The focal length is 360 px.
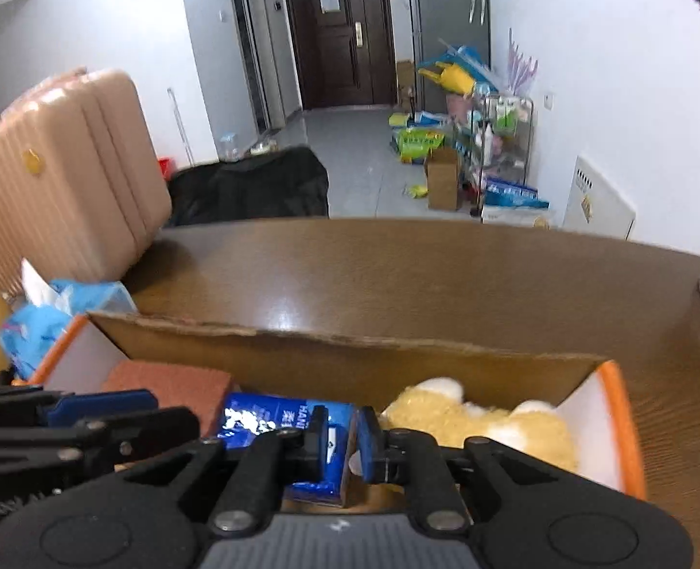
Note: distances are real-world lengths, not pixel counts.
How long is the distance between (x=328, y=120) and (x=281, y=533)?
4071 millimetres

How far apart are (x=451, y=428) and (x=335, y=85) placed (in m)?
4.52

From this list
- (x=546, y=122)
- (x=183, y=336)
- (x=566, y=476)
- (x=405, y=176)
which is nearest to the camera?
(x=566, y=476)

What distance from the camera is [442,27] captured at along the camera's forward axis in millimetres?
2015

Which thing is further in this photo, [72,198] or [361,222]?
[361,222]

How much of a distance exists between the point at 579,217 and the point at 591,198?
0.339 ft

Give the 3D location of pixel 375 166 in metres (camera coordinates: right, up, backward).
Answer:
(0.183, 0.841, -2.480)

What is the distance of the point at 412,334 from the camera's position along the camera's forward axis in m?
0.26

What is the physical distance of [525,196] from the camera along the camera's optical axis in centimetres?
146.3

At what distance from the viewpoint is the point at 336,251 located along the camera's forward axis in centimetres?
35.2

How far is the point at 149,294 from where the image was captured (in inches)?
13.11

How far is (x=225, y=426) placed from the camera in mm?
181

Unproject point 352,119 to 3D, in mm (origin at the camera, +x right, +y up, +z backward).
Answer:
(38, 1787, -3610)

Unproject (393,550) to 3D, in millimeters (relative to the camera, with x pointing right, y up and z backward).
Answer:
(7, -40, -43)

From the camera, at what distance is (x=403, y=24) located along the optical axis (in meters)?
3.29

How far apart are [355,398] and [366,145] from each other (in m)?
2.96

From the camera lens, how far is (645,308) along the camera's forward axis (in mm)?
259

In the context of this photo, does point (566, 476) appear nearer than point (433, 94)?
Yes

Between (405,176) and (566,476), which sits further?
(405,176)

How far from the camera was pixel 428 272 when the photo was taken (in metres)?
0.32

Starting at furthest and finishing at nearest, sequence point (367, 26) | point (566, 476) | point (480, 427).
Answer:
point (367, 26) > point (480, 427) > point (566, 476)

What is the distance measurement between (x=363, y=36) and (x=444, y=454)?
4.50 metres

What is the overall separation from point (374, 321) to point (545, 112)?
154.6 centimetres
